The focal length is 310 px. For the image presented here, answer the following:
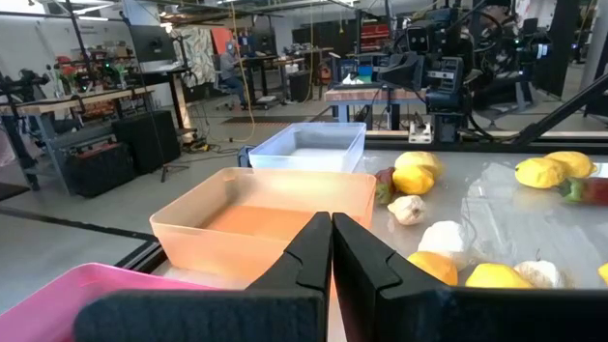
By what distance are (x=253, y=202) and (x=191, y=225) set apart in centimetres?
11.2

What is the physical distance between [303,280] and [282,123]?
4453mm

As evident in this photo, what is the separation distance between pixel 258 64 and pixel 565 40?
4350 millimetres

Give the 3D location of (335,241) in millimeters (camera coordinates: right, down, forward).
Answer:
(9, 19, 86)

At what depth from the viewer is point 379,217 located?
0.458 meters

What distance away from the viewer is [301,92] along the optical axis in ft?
17.821

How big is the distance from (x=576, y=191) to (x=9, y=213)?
3.678 m

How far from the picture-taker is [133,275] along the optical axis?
282 millimetres

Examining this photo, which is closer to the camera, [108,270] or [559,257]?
[108,270]

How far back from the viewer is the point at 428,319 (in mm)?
40

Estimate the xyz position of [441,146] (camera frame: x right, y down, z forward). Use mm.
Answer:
(304, -55, 692)

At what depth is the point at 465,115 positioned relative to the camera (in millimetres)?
668

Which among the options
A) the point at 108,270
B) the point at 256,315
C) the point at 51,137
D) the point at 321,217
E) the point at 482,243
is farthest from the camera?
the point at 51,137

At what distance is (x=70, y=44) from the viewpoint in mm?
3762

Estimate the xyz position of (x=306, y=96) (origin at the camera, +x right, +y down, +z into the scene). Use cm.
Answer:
(5.1, -130.1, 545.2)

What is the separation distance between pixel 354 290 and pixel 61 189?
12.736 feet

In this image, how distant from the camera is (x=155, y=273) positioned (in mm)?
382

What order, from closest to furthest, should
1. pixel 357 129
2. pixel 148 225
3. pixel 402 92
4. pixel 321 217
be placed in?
pixel 321 217 → pixel 357 129 → pixel 402 92 → pixel 148 225

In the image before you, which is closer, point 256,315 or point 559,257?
point 256,315

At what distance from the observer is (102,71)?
137.46 inches

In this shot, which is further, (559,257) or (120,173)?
(120,173)

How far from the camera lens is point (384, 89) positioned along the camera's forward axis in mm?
1722

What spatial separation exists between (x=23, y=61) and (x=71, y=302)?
14.585 ft
